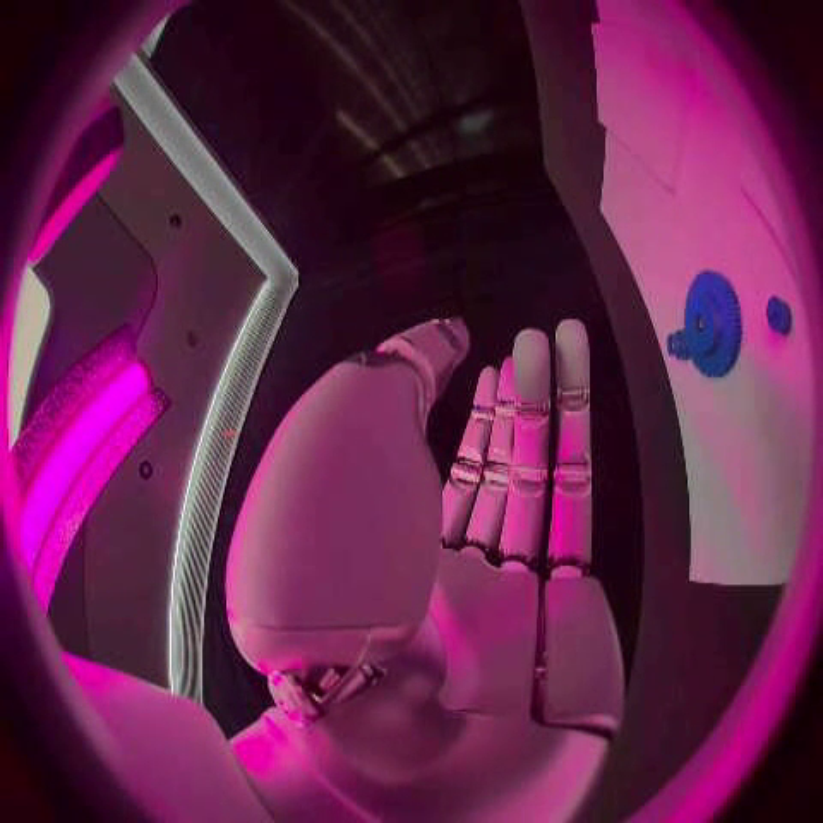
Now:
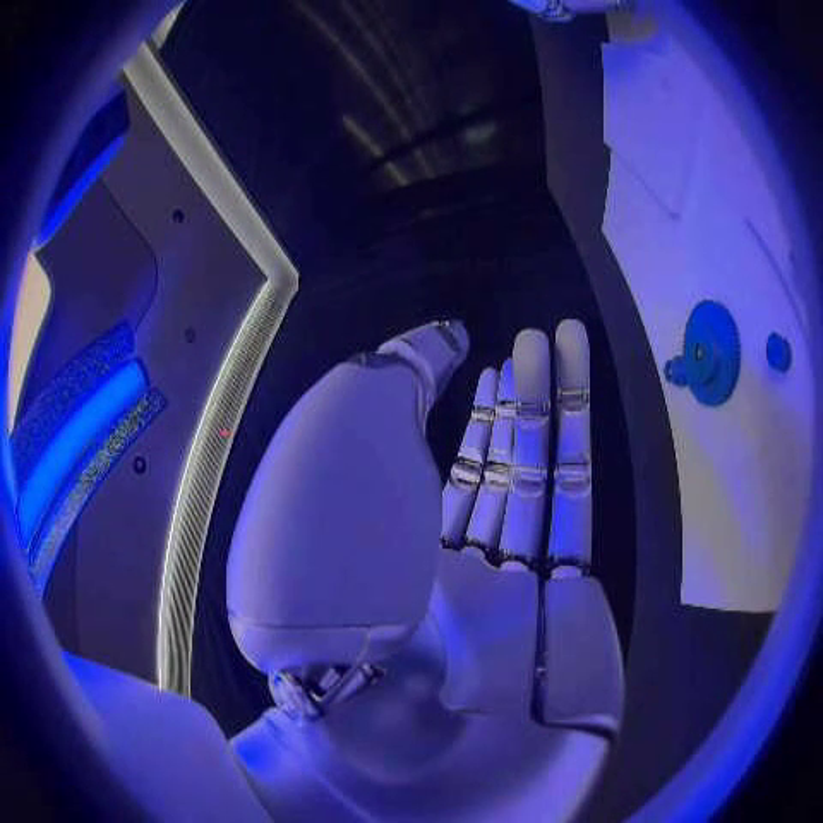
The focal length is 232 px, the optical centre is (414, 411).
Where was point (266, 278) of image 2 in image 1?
[266, 278]
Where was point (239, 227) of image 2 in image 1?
[237, 229]
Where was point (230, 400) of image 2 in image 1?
[233, 401]
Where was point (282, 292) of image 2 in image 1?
[281, 291]
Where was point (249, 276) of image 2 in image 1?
[249, 277]
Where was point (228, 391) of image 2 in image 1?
[231, 392]
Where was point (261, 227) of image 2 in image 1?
[259, 227]
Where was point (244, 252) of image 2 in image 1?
[243, 254]
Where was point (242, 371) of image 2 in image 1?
[245, 371]
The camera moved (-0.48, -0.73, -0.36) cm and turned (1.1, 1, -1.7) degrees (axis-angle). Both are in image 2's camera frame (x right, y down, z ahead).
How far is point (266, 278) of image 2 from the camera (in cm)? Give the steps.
In image 1: (266, 278)
Lens distortion: too large to triangulate
Depth ~ 132.3 cm
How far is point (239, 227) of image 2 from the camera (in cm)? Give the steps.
In image 1: (237, 229)
Lens distortion: too large to triangulate
Depth ~ 110.9 cm
